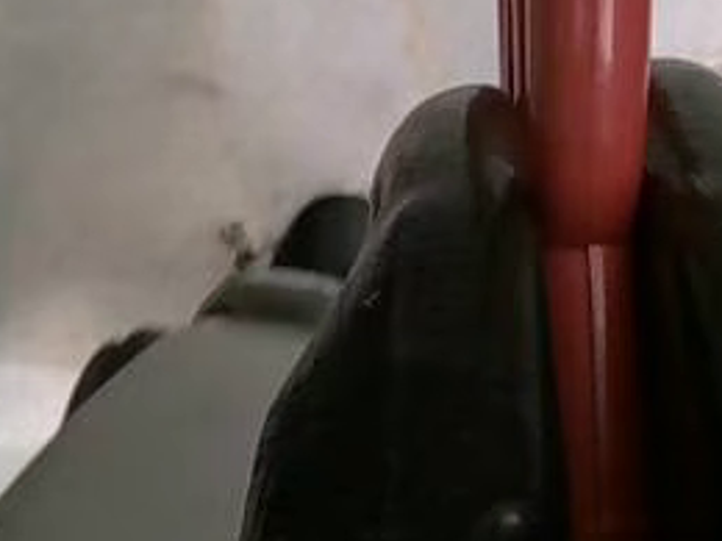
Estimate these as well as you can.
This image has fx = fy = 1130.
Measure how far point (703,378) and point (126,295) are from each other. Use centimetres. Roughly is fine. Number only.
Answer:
60
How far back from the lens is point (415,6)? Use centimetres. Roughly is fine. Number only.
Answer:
61
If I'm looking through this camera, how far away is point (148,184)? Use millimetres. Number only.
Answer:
627
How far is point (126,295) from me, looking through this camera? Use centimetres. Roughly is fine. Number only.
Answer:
64
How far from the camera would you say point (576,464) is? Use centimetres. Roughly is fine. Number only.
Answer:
7
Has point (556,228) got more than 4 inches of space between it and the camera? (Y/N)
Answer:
N
